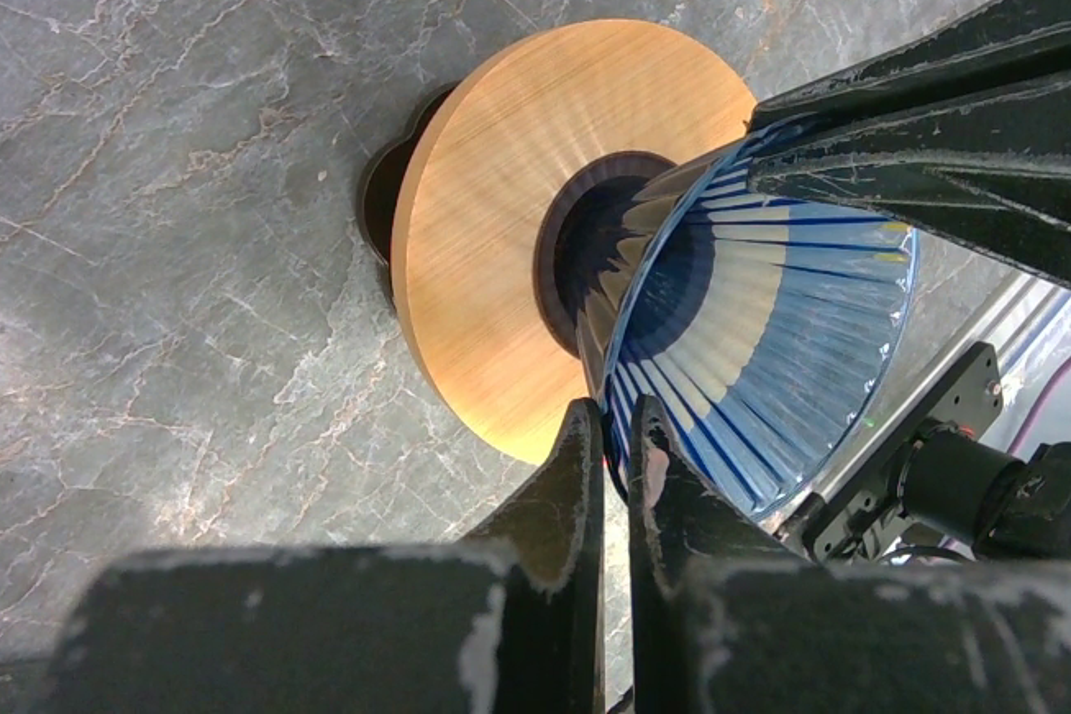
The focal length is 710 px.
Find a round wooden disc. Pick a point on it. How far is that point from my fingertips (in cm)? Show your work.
Where the fingertips would meet: pixel (620, 411), depth ≈ 14.9 cm
Round wooden disc: pixel (499, 205), depth ≈ 16.5 cm
Ahead = object depth − fingertip depth = 16.5 − 14.9 = 1.6 cm
Right of the fingertips ≈ -2.8 cm
Down from the fingertips ≈ -4.6 cm
Straight-line distance = √(ahead² + right² + down²) = √(1.6² + (-2.8)² + (-4.6)²) = 5.6 cm
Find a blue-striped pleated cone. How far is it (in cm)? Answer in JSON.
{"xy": [760, 335], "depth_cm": 19.7}
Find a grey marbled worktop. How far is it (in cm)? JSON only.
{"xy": [138, 173], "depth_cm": 20.1}
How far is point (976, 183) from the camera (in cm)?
12.9
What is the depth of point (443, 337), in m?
0.164
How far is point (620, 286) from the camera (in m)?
0.129
